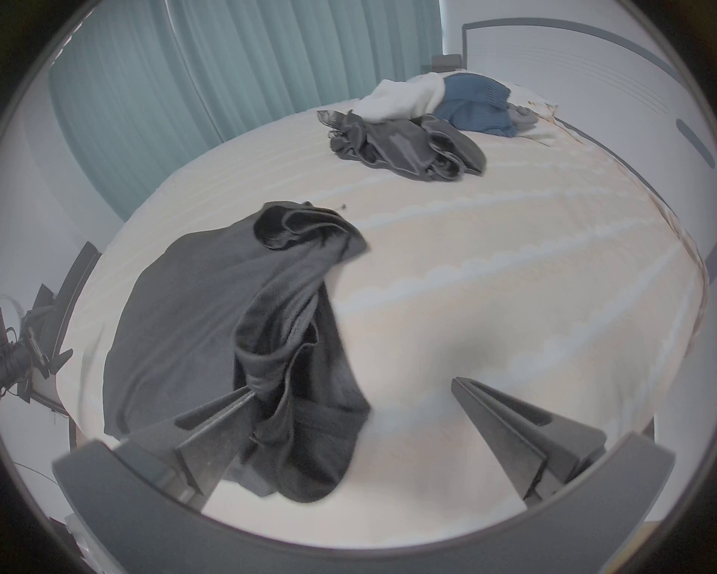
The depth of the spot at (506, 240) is 13.8 cm.
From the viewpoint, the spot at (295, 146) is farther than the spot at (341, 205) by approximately 16.9 cm.
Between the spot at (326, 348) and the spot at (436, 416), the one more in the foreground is the spot at (436, 416).
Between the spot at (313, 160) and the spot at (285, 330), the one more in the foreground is the spot at (285, 330).
